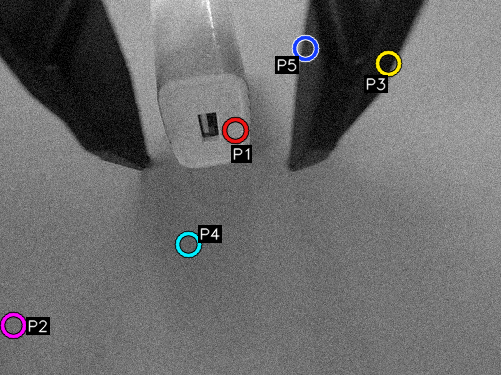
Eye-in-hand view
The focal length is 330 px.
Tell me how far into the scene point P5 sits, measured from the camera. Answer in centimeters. 8.8 centimeters
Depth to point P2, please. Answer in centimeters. 8.4 centimeters
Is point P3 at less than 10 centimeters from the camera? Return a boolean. True
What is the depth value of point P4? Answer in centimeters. 9.3 centimeters
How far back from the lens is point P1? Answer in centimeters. 9.2 centimeters
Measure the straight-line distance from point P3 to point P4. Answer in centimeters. 6.8 centimeters
